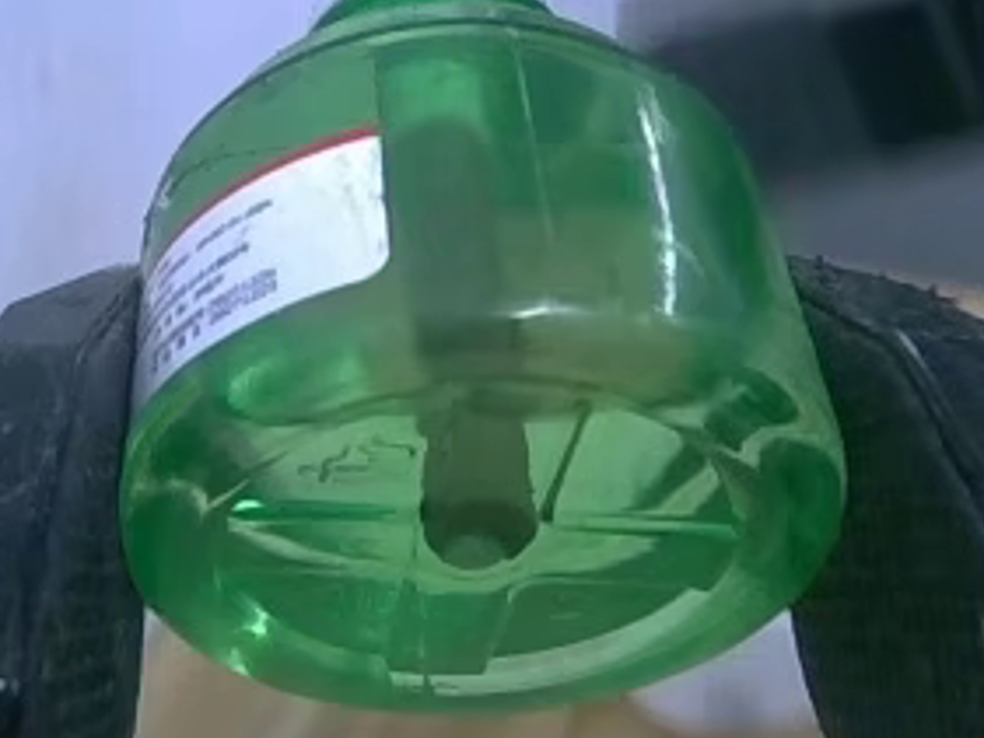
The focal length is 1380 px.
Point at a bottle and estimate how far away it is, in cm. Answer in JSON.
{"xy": [446, 375], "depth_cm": 7.1}
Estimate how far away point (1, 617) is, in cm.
6.2
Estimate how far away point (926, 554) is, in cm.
7.0
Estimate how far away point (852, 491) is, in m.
0.079
